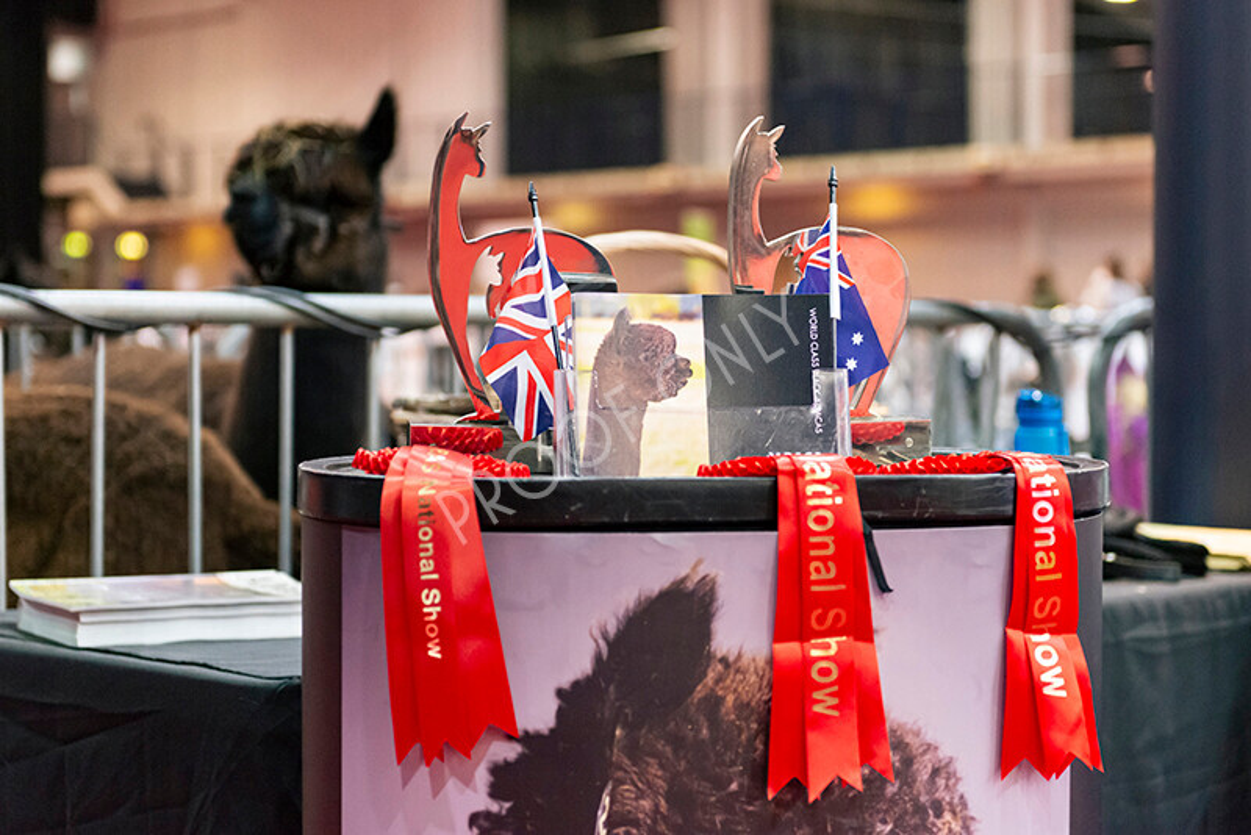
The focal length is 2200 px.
Of the red rosette ribbon at 823,630 and the stack of books on table at 160,609, the camera is farther from the stack of books on table.
Looking through the camera, the point at 358,590 is about 1.67 meters away.
The camera is separated from the point at 507,349 by 1.80 meters.
The picture puts the point at 1200,94 at a depth of 2.88 meters.
The point at 1068,563 sits 1.69 meters from the camera.
